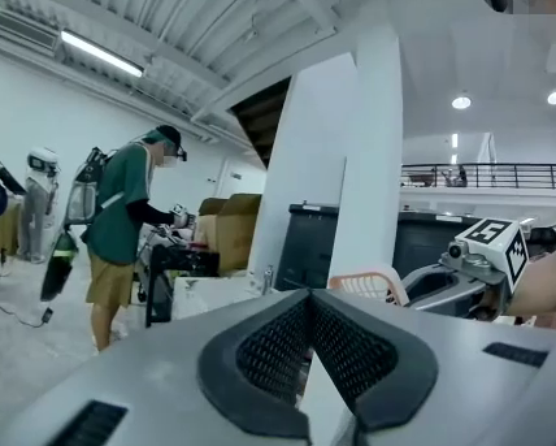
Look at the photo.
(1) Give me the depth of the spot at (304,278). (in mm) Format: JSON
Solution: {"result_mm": 1326}
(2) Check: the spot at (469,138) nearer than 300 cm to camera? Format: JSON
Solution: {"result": false}
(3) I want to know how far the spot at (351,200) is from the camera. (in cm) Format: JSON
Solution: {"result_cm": 81.6}
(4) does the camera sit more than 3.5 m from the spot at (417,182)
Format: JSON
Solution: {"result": true}
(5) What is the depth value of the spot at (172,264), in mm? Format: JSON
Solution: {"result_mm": 1277}
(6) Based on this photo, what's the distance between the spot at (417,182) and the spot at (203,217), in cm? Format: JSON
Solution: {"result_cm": 734.6}
